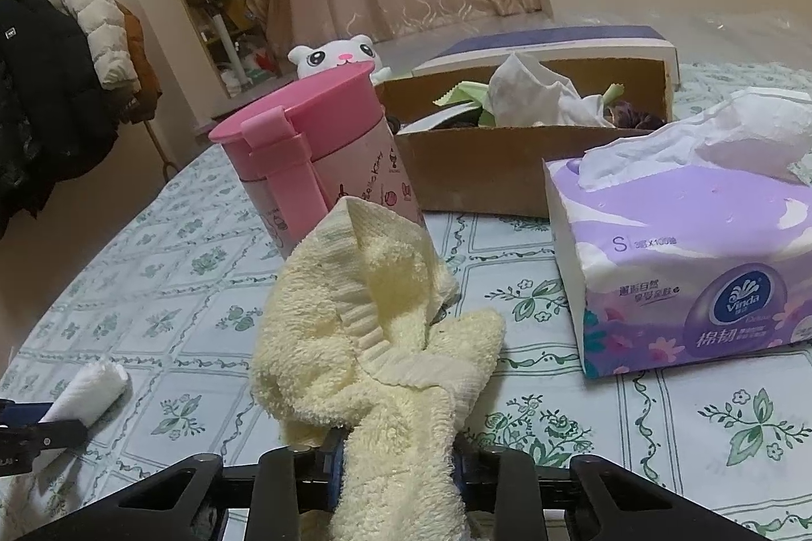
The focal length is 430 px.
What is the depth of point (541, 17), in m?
1.23
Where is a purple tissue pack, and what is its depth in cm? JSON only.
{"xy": [685, 265], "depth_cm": 12.2}
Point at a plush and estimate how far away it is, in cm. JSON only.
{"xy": [356, 49], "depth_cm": 50.3}
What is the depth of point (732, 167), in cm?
12.8
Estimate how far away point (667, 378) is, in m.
0.15
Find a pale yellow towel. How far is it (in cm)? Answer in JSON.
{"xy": [350, 347], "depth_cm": 13.5}
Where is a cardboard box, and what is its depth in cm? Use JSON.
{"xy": [470, 170], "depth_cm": 26.7}
